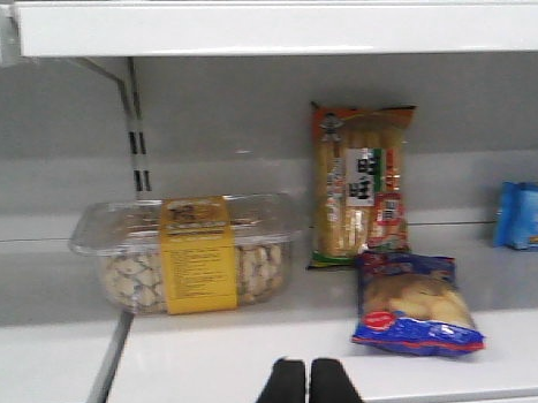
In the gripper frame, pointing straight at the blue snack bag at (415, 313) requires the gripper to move down.
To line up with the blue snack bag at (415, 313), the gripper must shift right.
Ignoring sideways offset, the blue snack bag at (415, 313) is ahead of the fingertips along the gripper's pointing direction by 38.1 centimeters.
